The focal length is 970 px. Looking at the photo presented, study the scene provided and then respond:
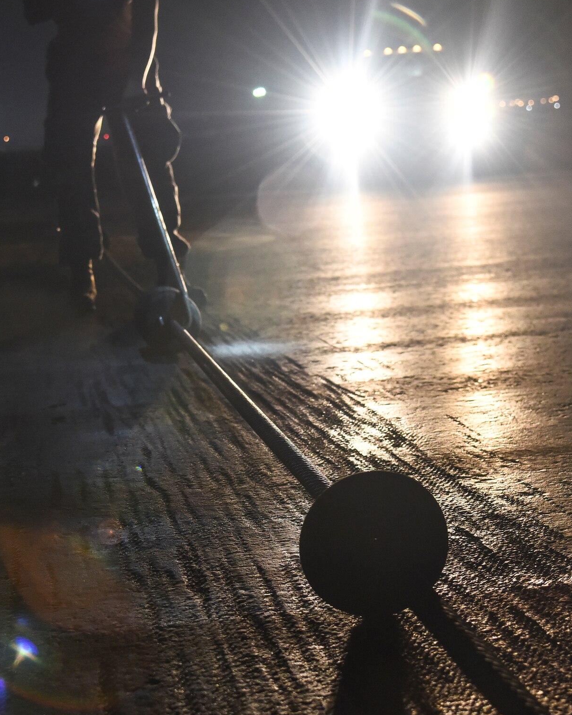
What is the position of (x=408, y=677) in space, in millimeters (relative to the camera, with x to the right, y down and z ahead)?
(221, 575, 1742)

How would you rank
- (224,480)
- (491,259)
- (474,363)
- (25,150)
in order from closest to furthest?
(224,480), (474,363), (491,259), (25,150)

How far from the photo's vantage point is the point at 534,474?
281cm

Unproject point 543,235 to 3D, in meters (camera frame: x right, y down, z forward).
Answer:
(2.25, -1.07, 8.58)

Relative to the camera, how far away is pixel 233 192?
1774 centimetres

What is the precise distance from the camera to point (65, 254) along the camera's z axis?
627cm

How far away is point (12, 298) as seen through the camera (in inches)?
268

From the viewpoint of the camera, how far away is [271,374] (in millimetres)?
4121

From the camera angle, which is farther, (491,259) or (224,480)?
(491,259)

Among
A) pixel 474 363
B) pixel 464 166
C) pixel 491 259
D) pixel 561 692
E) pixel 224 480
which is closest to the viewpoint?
pixel 561 692

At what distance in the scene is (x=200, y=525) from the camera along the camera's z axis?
2504 mm

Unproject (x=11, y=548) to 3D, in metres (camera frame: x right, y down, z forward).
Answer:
(-0.69, 0.48, 2.40)

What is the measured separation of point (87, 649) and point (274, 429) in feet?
3.21

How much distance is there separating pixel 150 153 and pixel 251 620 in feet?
15.4

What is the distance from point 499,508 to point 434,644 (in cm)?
76

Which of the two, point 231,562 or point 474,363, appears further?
point 474,363

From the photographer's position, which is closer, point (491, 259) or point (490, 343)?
point (490, 343)

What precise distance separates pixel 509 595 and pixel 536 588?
70 mm

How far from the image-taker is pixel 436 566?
6.59ft

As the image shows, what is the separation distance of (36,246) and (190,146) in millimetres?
17067

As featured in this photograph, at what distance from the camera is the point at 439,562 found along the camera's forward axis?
2.01m

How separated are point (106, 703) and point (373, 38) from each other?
25.2 meters

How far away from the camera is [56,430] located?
3448mm
